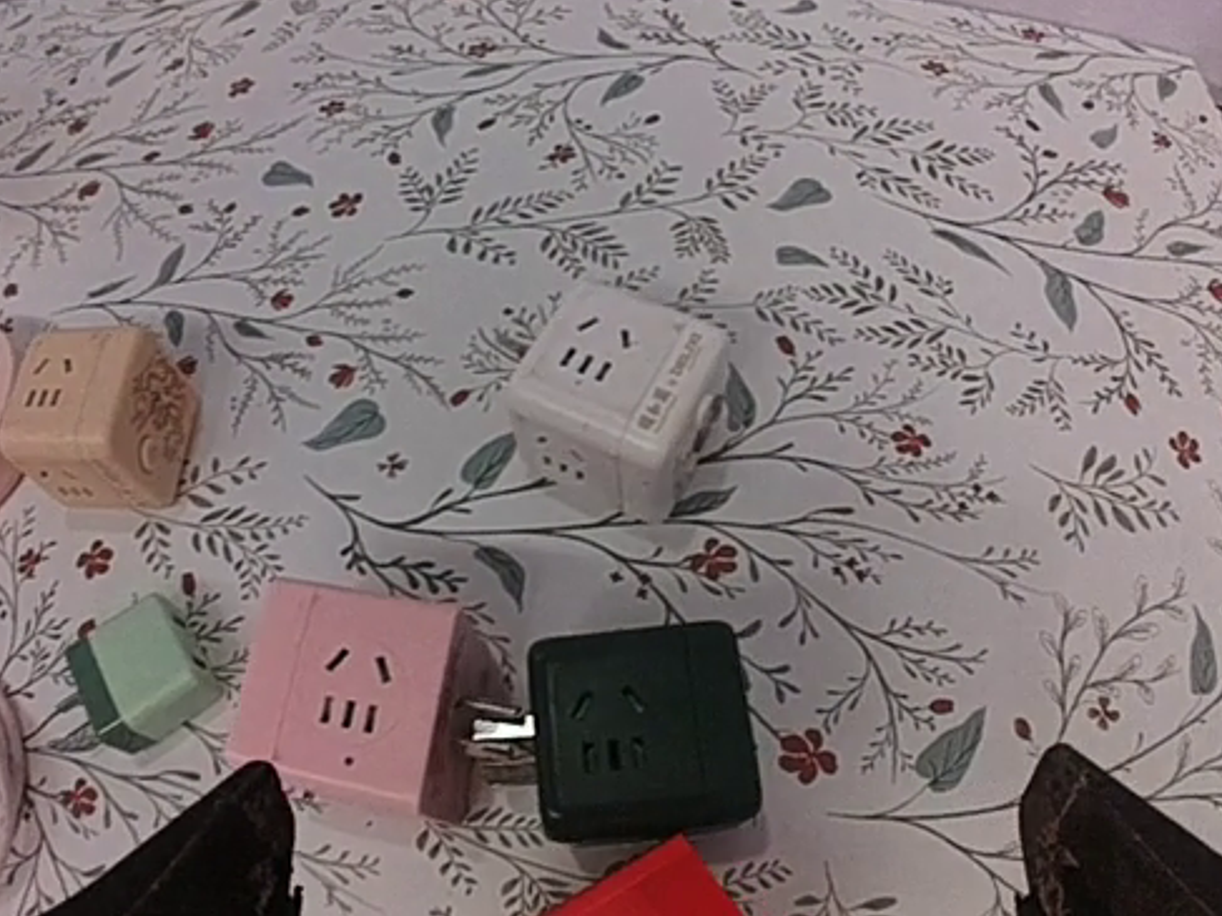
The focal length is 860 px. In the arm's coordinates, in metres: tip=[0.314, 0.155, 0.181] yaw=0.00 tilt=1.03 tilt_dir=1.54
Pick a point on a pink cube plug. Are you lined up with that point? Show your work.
Pink cube plug: pixel (355, 686)
Spot straight below the gripper: (636, 851)
Error right in the picture: about -0.075 m
Error up in the picture: about 0.041 m
Picture right, in the arm's axes = (cos(yaw), sin(yaw)) = (cos(0.00), sin(0.00)) = (1.000, 0.000)
Picture up, in the arm's axes = (-sin(yaw), cos(yaw)) = (0.000, 1.000)
Move = error right * picture right + error up * picture up = -0.075 * (1.000, 0.000) + 0.041 * (0.000, 1.000) = (-0.075, 0.041) m
New position = tip + move = (0.314, 0.155) + (-0.075, 0.041) = (0.239, 0.196) m
Length of the move = sqrt((-0.075)^2 + 0.041^2) = 0.085 m
Lined up (within 0.02 m)? 0.085 >= 0.02, so no
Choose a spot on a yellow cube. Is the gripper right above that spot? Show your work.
Yellow cube: pixel (99, 422)
Spot straight below the gripper: (636, 851)
Error right in the picture: about -0.188 m
Error up in the picture: about 0.126 m
Picture right, in the arm's axes = (cos(yaw), sin(yaw)) = (cos(0.00), sin(0.00)) = (1.000, 0.000)
Picture up, in the arm's axes = (-sin(yaw), cos(yaw)) = (0.000, 1.000)
Move = error right * picture right + error up * picture up = -0.188 * (1.000, 0.000) + 0.126 * (0.000, 1.000) = (-0.188, 0.126) m
New position = tip + move = (0.314, 0.155) + (-0.188, 0.126) = (0.126, 0.281) m
Length of the move = sqrt((-0.188)^2 + 0.126^2) = 0.226 m
Lined up (within 0.02 m)? 0.226 >= 0.02, so no
